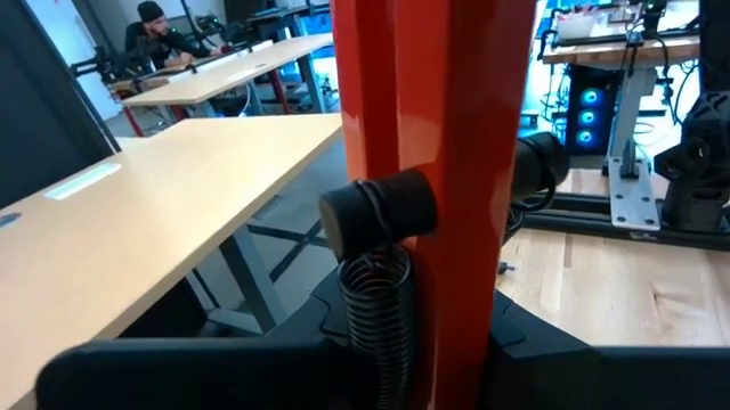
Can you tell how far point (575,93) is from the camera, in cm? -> 156.2
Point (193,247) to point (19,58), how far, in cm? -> 88.5
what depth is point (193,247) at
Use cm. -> 63.8
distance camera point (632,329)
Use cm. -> 35.5
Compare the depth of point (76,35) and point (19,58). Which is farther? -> point (76,35)
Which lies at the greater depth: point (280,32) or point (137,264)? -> point (280,32)
